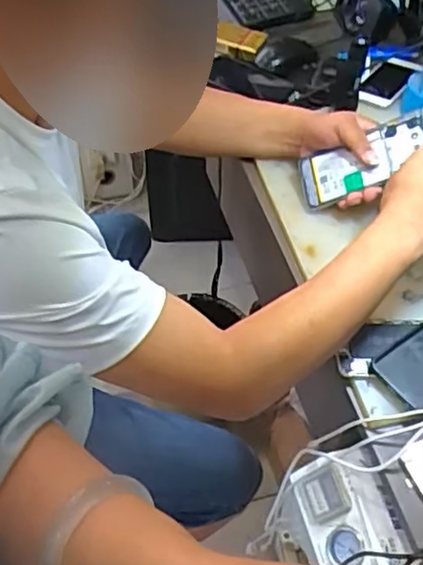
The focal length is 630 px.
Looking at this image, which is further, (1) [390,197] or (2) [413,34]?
(2) [413,34]

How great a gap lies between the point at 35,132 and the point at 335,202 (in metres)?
0.382

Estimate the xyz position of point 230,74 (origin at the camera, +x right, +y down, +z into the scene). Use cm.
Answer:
(3.0, -34.3, 107.5)

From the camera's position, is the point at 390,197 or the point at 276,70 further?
the point at 276,70

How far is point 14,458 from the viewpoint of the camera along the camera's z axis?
1.063 ft

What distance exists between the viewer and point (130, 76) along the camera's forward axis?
853 mm

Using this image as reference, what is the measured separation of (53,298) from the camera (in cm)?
54.2

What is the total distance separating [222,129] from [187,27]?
164 mm

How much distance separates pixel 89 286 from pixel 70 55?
1.522 ft

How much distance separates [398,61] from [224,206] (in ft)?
1.162

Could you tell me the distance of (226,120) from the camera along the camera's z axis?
2.868 feet

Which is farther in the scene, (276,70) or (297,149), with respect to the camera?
(276,70)

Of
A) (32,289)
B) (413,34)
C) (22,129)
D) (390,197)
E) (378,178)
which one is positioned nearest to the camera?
(32,289)

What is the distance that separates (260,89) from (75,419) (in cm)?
78.7

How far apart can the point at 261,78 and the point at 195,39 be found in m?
0.333

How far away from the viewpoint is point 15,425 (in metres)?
0.333

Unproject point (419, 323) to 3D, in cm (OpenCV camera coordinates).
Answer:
(23.5, 4.8, 72.2)

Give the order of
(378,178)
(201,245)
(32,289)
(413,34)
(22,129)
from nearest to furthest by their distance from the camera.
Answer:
(32,289), (22,129), (378,178), (413,34), (201,245)

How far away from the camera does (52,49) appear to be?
0.881 metres

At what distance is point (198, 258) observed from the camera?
5.889 feet

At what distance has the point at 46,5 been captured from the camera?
2.707 ft

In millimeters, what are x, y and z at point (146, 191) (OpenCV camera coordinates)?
(-195, -268, 1876)

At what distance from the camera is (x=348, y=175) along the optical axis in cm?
80.7
